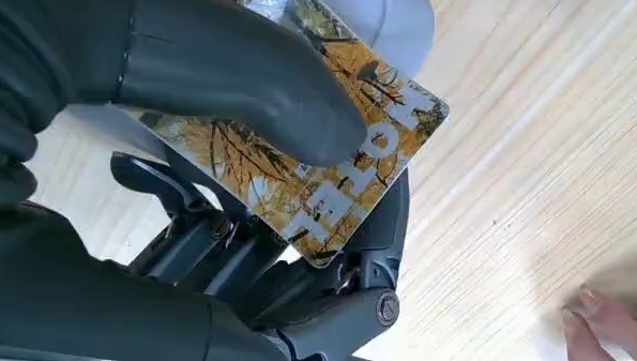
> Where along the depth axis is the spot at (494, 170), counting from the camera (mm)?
around 221 millimeters
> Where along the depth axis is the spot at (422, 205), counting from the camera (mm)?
around 232 millimeters
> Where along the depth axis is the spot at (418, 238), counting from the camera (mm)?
around 246 millimeters
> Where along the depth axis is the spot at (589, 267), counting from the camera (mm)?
around 266 millimeters
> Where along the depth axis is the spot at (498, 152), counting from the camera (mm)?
around 215 millimeters
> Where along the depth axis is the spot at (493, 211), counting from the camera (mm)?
around 237 millimeters
